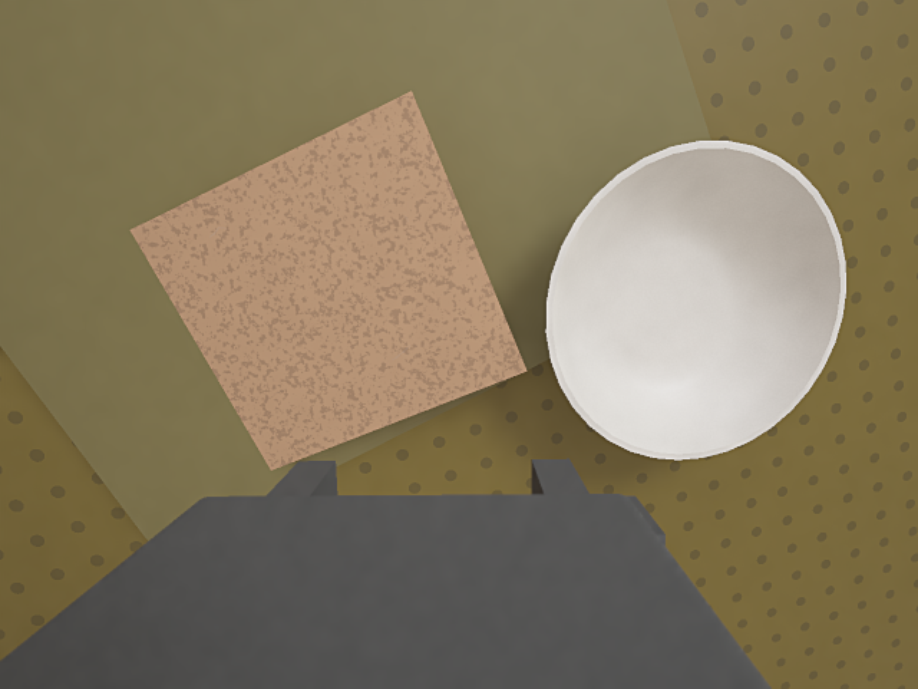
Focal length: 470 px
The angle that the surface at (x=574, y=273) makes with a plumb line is 45°.
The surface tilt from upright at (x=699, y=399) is 50°.
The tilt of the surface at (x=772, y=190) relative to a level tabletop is 55°.
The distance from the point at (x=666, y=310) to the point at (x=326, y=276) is 17.2 cm.
